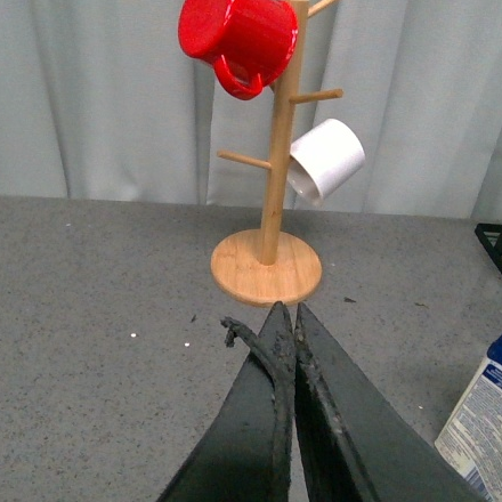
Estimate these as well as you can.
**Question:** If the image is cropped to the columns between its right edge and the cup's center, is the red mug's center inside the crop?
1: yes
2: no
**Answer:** 2

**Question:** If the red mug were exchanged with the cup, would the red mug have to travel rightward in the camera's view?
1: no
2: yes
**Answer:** 2

